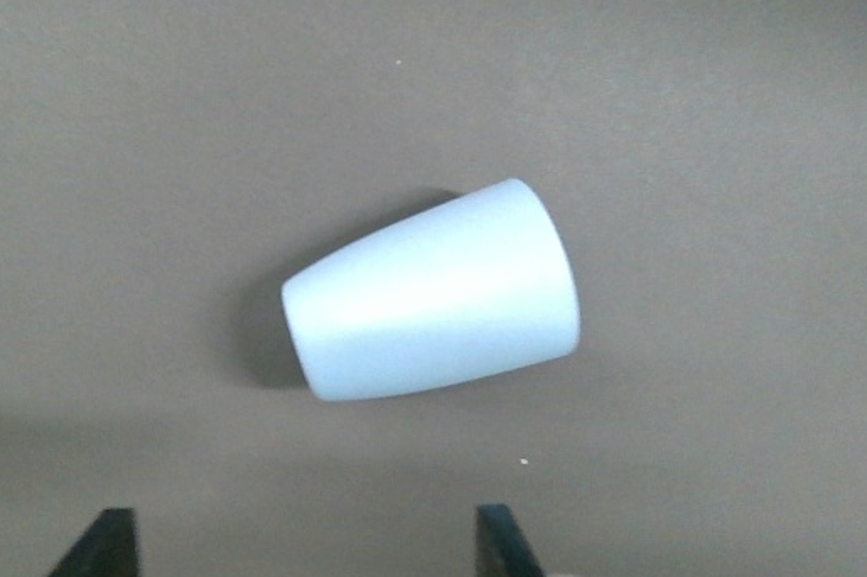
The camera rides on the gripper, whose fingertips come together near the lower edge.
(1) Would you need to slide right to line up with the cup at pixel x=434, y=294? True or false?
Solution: true
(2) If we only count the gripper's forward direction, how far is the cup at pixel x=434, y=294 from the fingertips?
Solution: around 8cm
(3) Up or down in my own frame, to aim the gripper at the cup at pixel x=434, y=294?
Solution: up
